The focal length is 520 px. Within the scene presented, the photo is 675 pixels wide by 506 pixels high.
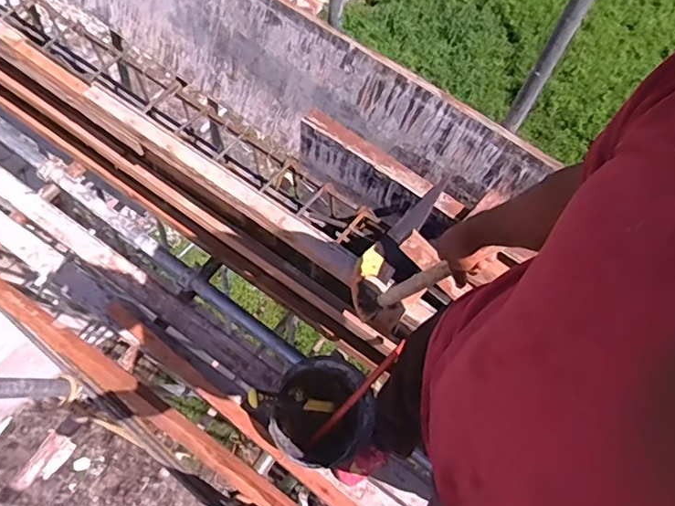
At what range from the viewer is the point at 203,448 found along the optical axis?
141.6 centimetres

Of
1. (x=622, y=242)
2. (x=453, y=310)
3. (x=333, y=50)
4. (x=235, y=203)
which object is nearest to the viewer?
(x=622, y=242)

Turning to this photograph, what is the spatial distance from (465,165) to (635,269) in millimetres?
1435

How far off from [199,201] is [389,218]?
57.6cm

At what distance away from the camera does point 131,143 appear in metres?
1.468

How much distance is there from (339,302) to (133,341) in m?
0.660

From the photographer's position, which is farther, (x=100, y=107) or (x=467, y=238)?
(x=100, y=107)

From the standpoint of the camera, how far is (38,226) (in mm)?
1742

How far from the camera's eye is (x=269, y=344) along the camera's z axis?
5.220 feet

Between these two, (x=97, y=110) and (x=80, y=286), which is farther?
(x=80, y=286)

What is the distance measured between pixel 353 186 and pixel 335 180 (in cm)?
6.4

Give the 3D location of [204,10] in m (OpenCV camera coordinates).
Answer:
(-0.484, -0.880, 1.885)

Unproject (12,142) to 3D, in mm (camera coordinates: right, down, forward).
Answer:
(-1190, -406, 1900)

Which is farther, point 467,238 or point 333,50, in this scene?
point 333,50

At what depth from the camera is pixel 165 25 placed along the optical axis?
201.9 cm

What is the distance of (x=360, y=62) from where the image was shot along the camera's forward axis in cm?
164.2

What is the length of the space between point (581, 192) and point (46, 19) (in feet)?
7.729

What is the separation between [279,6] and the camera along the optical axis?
170.3 centimetres

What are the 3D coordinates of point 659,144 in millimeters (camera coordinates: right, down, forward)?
(152, -51, 245)

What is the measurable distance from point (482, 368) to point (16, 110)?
7.088 feet

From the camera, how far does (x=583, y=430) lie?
0.840 ft

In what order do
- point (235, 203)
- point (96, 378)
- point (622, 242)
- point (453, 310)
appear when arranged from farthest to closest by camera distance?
point (96, 378) > point (235, 203) > point (453, 310) > point (622, 242)

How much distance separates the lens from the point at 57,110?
68.39 inches
